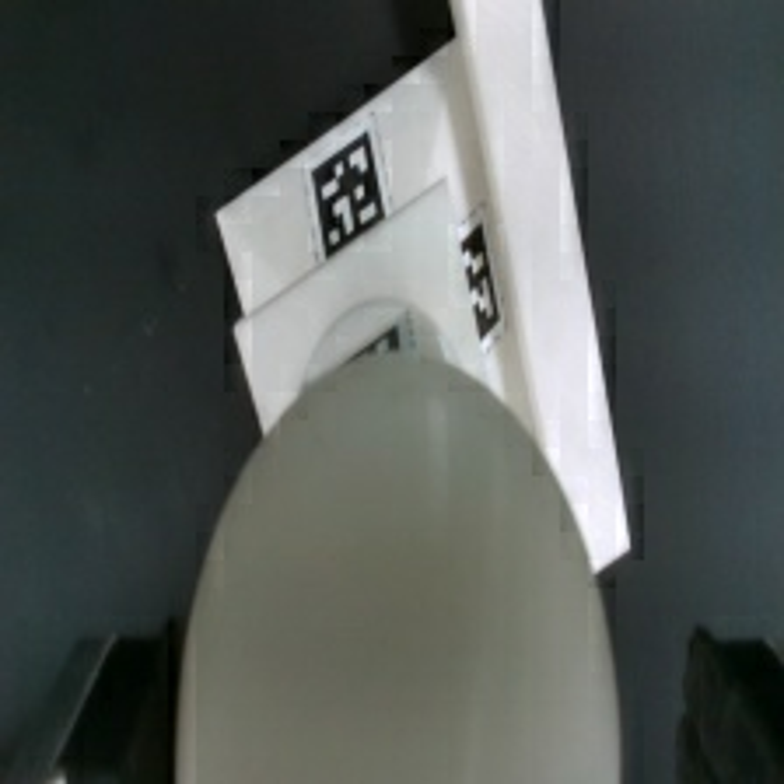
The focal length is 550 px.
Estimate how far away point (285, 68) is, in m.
0.19
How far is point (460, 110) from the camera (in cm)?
17.5
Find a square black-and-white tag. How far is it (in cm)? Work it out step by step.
Position in the image: (348, 187)
Edges: (314, 195), (383, 185)
Size in pixels = √((383 − 314)² + (195 − 185)²) = 70 px
True size ≈ 2.3 cm
Distance = focal length × true size / size in pixels = 550 × 2.3 / 70 = 18.1 cm
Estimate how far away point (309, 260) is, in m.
0.17
